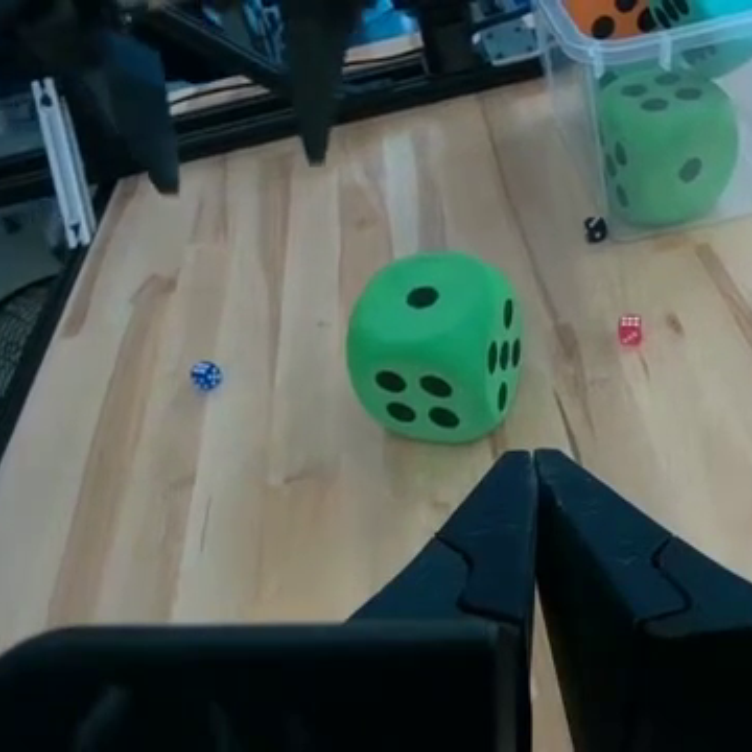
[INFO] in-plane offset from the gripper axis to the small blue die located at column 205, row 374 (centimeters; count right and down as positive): -19.4, 10.7
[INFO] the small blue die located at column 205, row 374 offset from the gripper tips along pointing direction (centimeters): 32.8
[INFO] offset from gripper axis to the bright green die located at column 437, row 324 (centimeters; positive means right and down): -3.2, 4.4
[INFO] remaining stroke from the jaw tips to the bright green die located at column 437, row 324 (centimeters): 23.3
